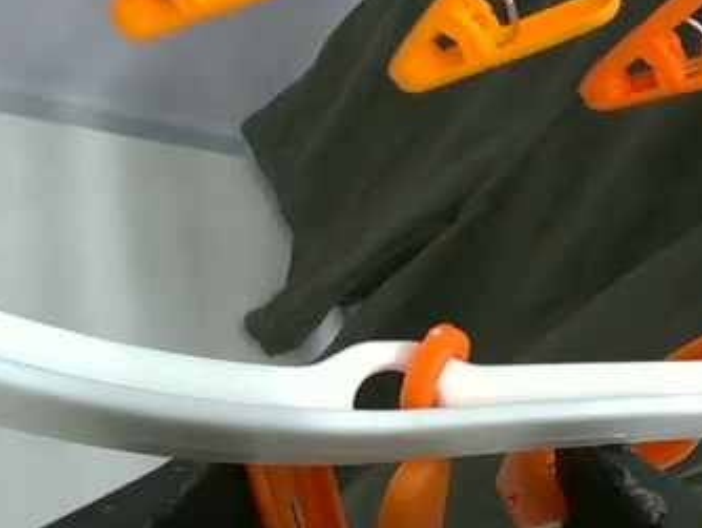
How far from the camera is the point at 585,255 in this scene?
1.230ft

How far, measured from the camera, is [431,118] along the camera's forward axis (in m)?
0.480

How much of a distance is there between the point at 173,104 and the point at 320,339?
0.789ft

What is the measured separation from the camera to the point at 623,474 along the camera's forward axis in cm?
10.3

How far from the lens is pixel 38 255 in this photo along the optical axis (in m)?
0.574

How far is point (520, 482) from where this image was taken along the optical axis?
124 mm

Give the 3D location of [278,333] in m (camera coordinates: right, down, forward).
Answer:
(-0.049, 0.049, 0.579)

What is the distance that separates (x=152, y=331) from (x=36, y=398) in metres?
0.502

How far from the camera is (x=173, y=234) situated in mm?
634

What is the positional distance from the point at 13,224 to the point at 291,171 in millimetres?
191

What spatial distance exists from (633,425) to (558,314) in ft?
0.917

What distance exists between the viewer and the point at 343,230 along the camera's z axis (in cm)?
55.6

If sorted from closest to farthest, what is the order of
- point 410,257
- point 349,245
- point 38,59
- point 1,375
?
point 1,375 → point 410,257 → point 349,245 → point 38,59

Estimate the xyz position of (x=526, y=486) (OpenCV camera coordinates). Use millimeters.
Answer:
(27, 34, 123)

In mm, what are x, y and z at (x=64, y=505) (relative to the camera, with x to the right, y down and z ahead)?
(-167, 142, 490)

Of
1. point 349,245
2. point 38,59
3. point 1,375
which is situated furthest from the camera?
point 38,59

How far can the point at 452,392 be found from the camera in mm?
104

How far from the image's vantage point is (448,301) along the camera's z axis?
1.455 ft

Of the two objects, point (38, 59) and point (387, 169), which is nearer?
point (387, 169)

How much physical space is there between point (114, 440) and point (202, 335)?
1.677 feet

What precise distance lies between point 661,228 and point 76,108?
475 millimetres

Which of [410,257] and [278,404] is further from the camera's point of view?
[410,257]

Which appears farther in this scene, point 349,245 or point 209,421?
point 349,245
